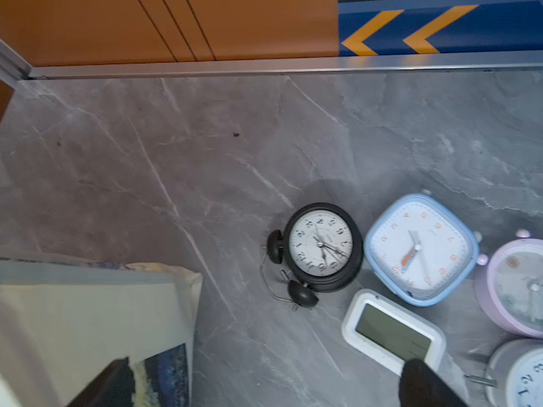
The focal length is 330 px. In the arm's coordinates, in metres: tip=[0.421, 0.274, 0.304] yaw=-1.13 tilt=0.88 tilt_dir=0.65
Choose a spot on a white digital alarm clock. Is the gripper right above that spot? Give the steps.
White digital alarm clock: pixel (396, 336)
Where the gripper would land: (332, 350)
Offset right in the image ≈ 0.064 m
Offset up in the image ≈ 0.013 m
Image right, in the arm's axes = (cos(yaw), sin(yaw)) = (cos(-1.13), sin(-1.13)) = (0.427, -0.904)
Image up, in the arm's axes = (-sin(yaw), cos(yaw)) = (0.904, 0.427)
Move = offset right × image right + offset up × image up = 0.064 × (0.427, -0.904) + 0.013 × (0.904, 0.427) = (0.039, -0.052) m
New position = tip + move = (0.421, 0.274) + (0.039, -0.052) = (0.460, 0.222) m
Distance to move = √(0.039² + (-0.052)²) = 0.065 m
Lined up (within 0.02 m)? 0.065 ≥ 0.02, so no
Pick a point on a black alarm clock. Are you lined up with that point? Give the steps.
Black alarm clock: pixel (317, 244)
Where the gripper would land: (332, 350)
Offset right in the image ≈ -0.008 m
Offset up in the image ≈ 0.099 m
Image right, in the arm's axes = (cos(yaw), sin(yaw)) = (cos(-1.13), sin(-1.13)) = (0.427, -0.904)
Image up, in the arm's axes = (-sin(yaw), cos(yaw)) = (0.904, 0.427)
Move = offset right × image right + offset up × image up = -0.008 × (0.427, -0.904) + 0.099 × (0.904, 0.427) = (0.086, 0.050) m
New position = tip + move = (0.421, 0.274) + (0.086, 0.050) = (0.507, 0.324) m
Distance to move = √(0.086² + 0.050²) = 0.099 m
Lined up (within 0.02 m)? 0.099 ≥ 0.02, so no
